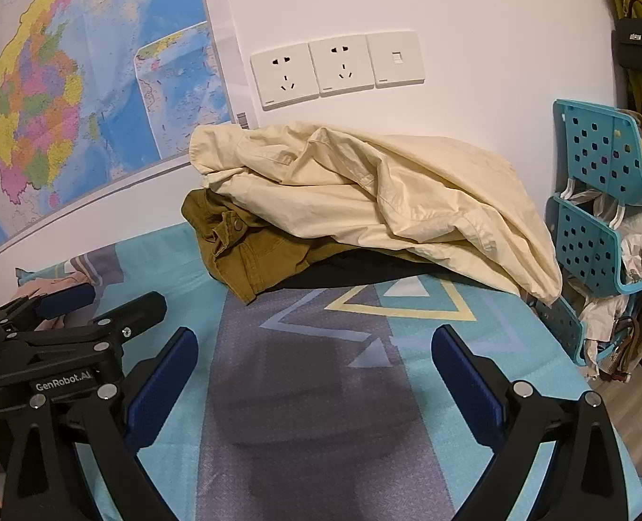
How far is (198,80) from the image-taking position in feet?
1.092

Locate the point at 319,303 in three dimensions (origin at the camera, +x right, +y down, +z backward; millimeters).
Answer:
(-2, 44, -301)

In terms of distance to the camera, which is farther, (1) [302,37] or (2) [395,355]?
(1) [302,37]

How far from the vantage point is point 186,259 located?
467 millimetres

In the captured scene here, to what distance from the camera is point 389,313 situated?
0.266 m

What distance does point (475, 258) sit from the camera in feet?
0.875

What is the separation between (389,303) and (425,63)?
0.364 meters

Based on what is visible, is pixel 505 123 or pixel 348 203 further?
pixel 505 123

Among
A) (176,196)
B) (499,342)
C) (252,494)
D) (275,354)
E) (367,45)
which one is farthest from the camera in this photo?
(176,196)

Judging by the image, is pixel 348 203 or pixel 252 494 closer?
pixel 252 494

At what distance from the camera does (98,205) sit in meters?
0.403

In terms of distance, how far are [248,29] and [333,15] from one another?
0.122 metres

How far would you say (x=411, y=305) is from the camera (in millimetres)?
267

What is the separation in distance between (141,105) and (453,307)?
0.491 m

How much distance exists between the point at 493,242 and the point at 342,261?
164 mm

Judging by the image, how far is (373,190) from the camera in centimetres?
29.0

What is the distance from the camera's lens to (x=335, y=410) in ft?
0.666

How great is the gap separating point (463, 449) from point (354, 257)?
225 millimetres

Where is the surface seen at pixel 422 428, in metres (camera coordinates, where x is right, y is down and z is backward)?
(0.071, 0.118, -0.170)

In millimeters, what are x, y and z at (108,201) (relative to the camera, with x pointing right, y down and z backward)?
(-371, -101, -404)

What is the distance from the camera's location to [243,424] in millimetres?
206

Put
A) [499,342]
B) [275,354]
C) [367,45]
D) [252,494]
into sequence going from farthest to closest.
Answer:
1. [367,45]
2. [275,354]
3. [499,342]
4. [252,494]

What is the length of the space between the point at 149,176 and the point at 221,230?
0.213 metres
